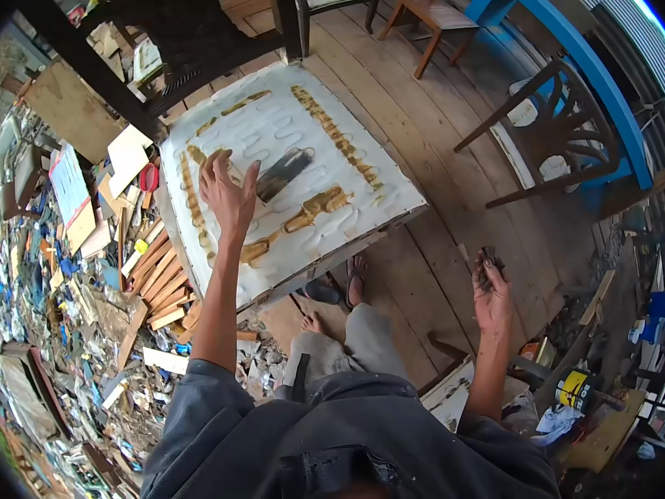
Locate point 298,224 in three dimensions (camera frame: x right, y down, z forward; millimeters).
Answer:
(-62, -47, 467)

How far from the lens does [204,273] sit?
45.9cm

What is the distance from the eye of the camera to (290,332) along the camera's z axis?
1258 mm

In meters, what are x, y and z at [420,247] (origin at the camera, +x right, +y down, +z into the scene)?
(0.487, -0.009, 1.367)

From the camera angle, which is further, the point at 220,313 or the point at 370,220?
the point at 370,220

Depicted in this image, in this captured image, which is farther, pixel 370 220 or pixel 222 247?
pixel 370 220

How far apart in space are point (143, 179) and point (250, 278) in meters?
1.446

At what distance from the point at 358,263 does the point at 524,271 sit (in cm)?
120.9

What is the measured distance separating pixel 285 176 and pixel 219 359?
1.087ft

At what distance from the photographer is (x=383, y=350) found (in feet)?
2.055

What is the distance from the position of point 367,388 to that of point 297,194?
1.359 feet

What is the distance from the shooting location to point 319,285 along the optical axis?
1.229 m

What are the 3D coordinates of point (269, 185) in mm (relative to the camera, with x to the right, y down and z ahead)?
(-115, -117, 448)

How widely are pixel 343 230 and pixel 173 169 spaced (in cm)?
39.3

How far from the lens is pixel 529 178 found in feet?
3.161

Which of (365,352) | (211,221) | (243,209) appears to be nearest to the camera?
(243,209)

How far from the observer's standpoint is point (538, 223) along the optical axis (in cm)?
137.6

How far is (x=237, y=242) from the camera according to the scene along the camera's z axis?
386 millimetres

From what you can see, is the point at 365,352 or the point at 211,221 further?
the point at 365,352

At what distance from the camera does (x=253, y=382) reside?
4.533ft

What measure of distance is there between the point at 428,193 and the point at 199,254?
1266 millimetres

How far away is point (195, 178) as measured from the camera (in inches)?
17.75

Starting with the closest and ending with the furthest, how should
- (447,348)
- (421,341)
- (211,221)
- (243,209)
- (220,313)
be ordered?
(220,313)
(243,209)
(211,221)
(447,348)
(421,341)
